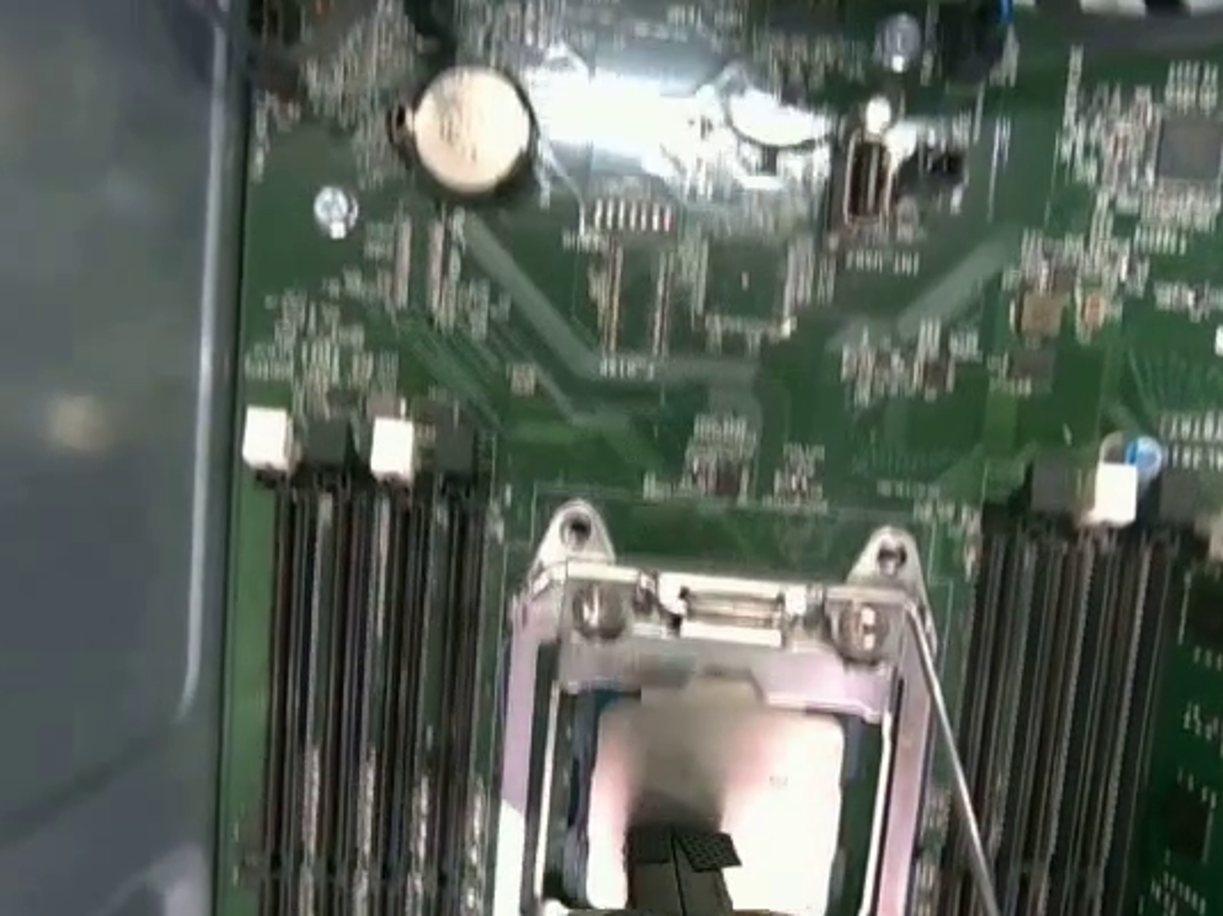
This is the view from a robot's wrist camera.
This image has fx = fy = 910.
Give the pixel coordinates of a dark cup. I don't see a dark cup.
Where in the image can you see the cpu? <750, 768>
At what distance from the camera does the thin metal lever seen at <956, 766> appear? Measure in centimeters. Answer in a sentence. In camera coordinates, the thin metal lever seen at <956, 766> has a depth of 16.5 cm.
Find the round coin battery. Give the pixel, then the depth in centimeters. <468, 129>, 15.3 cm
